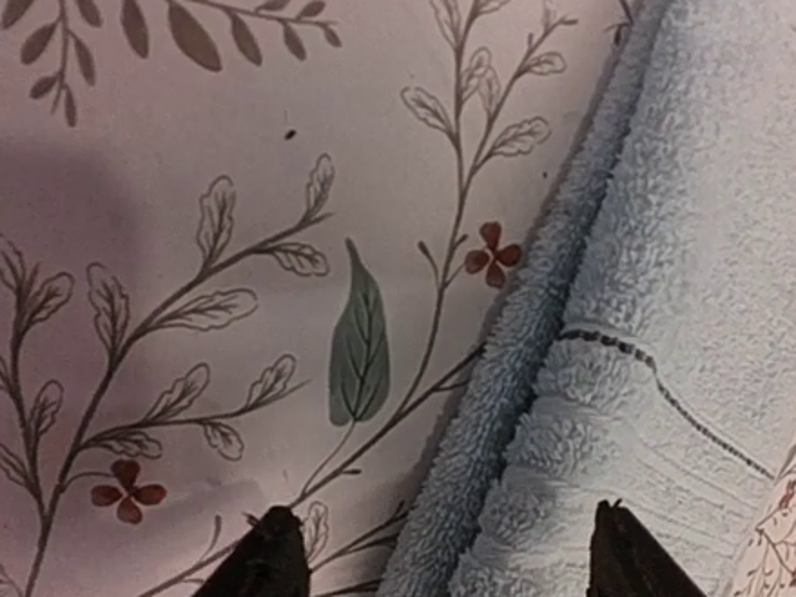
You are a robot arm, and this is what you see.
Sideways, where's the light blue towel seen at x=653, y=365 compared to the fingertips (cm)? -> 4.7 cm right, roughly.
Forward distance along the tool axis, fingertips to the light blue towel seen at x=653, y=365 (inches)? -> Around 1.8 in to go.
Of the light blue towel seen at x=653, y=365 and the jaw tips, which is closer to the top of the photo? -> The light blue towel seen at x=653, y=365 is nearer the top of the photo than the jaw tips.
